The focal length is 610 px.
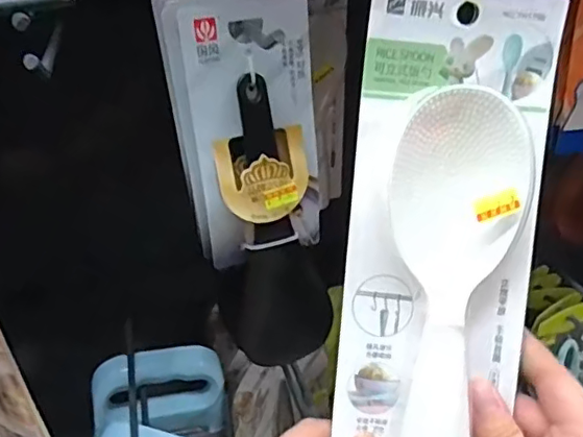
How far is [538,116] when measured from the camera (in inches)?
12.09

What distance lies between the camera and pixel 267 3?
1.110 ft

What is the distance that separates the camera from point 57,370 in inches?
26.76

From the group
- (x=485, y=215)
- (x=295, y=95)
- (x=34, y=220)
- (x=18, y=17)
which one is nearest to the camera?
(x=18, y=17)

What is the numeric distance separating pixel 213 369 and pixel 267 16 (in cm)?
36.2

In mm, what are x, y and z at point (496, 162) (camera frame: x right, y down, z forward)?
(97, -27, 291)

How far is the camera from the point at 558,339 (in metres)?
0.629

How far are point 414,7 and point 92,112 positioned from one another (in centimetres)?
42.8

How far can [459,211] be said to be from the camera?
11.58 inches

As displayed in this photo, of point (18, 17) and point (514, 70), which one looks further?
point (514, 70)

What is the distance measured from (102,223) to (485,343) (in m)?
0.474

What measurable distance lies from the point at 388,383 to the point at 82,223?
0.451 m

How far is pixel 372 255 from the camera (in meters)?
0.307

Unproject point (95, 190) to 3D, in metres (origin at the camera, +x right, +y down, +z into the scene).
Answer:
(-0.214, -0.031, 0.657)

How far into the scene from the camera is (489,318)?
0.314 m

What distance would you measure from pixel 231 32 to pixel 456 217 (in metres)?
0.158

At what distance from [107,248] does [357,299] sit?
0.442m

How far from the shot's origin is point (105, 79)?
2.041 ft

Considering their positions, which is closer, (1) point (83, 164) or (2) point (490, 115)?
(2) point (490, 115)

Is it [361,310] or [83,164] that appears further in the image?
[83,164]

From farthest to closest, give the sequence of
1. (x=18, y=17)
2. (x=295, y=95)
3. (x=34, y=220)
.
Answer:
(x=34, y=220), (x=295, y=95), (x=18, y=17)

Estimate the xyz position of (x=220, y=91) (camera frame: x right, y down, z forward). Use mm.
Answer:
(-41, -72, 347)

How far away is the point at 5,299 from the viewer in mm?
625
